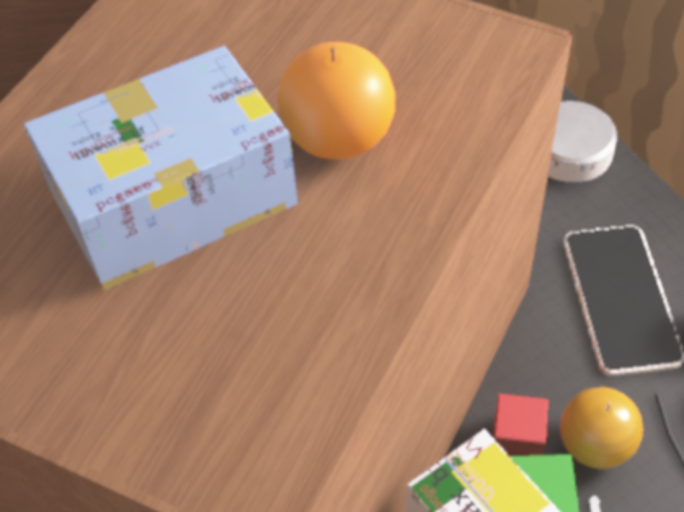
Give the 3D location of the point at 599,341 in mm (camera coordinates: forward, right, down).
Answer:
(924, 228, 76)

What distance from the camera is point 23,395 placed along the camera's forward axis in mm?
580

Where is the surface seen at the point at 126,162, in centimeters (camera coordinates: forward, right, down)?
(59.4, -11.8, -5.1)

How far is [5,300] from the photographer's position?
619 millimetres

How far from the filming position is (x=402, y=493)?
754mm

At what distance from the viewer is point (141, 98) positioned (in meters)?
0.623

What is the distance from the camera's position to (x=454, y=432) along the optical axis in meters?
0.878

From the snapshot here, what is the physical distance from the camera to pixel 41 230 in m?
0.649

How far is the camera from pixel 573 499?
2.584 feet

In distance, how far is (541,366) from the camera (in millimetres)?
922

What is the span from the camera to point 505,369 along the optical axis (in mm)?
921

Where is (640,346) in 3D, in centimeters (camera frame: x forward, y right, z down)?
(92.0, 26.3, 8.0)
